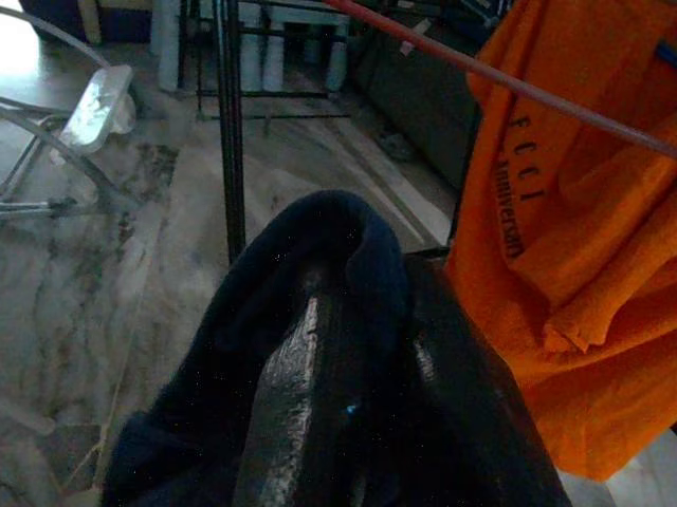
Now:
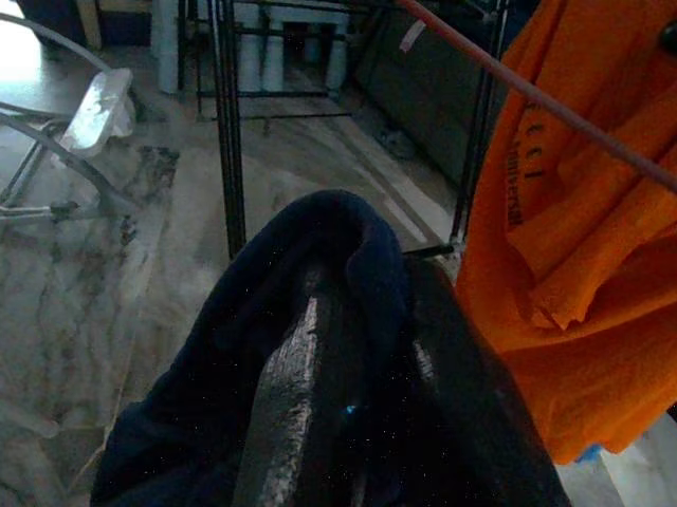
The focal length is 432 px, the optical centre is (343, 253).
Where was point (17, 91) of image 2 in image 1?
[16, 86]
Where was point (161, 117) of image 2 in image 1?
[160, 115]
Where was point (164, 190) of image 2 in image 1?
[163, 188]
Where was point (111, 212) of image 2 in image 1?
[109, 209]
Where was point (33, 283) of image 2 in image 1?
[30, 279]
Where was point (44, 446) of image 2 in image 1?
[40, 443]
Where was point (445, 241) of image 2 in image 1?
[443, 243]
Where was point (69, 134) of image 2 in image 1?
[68, 130]
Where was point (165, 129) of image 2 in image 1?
[164, 127]
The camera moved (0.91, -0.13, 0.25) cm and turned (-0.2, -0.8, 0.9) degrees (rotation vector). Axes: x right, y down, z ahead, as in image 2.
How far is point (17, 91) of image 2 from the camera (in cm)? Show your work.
Same point in image 1: (16, 86)
Lens distortion: small
Without the rotation = (16, 86) rotated by (0.2, 0.8, -0.9) degrees = (22, 91)
Shift in x = 22 - 17 = 5 px, too small to triangulate
Depth: about 111.3 cm
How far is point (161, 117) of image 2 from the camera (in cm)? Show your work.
Same point in image 1: (160, 115)
Lens distortion: small
Without the rotation = (160, 115) rotated by (0.2, 0.8, -0.9) degrees = (165, 117)
Shift in x = 165 - 161 = 4 px, too small to triangulate
Depth: about 118.3 cm
